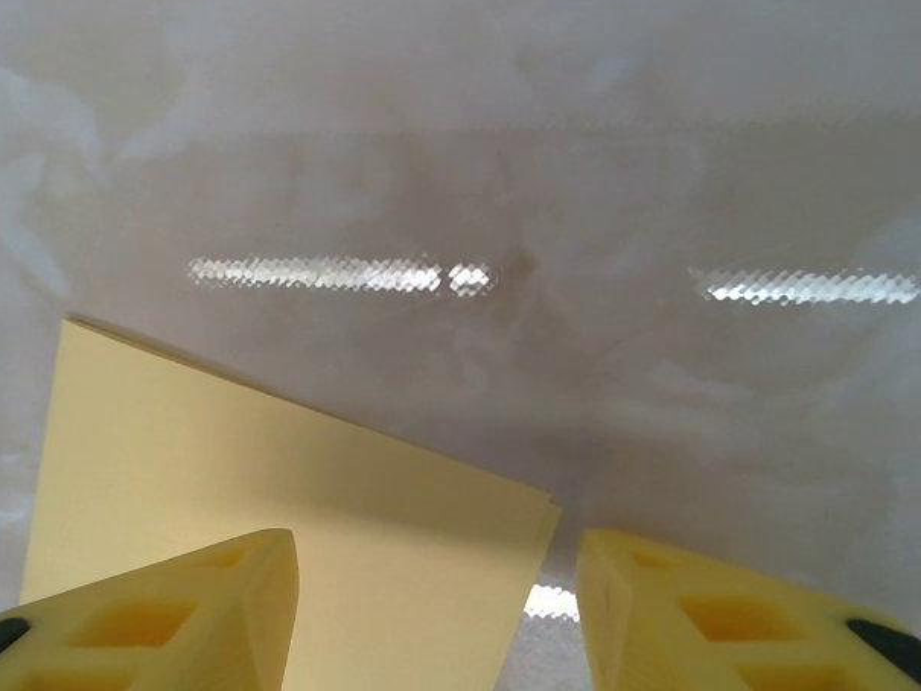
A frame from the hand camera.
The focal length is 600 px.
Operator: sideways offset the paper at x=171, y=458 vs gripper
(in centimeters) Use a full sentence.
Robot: Measured left/right from the fingertips, the paper at x=171, y=458 sits 5 cm to the left.
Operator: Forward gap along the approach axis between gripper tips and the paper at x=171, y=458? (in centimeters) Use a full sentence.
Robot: In the pointing direction, the distance still to close between the jaws and the paper at x=171, y=458 is 2 cm.
